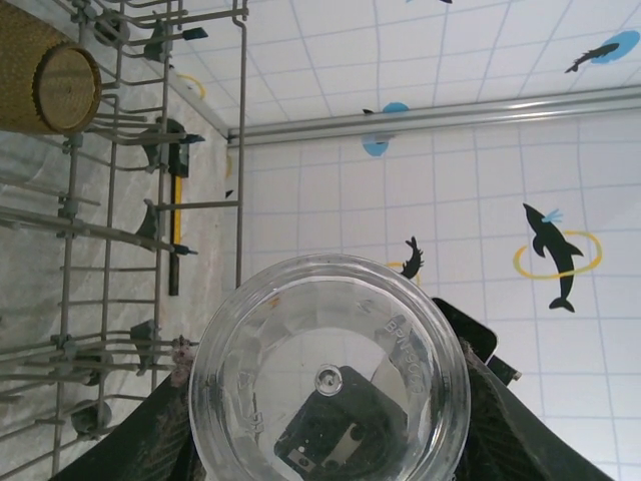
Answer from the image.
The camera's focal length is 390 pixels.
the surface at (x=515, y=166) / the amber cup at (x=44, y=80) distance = 26.9 inches
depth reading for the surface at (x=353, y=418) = 3.5 inches
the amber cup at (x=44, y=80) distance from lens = 7.7 inches
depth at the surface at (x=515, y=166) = 26.8 inches
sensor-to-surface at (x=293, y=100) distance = 26.3 inches
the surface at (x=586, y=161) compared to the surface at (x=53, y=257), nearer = the surface at (x=53, y=257)
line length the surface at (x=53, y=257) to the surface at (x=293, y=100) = 18.0 inches
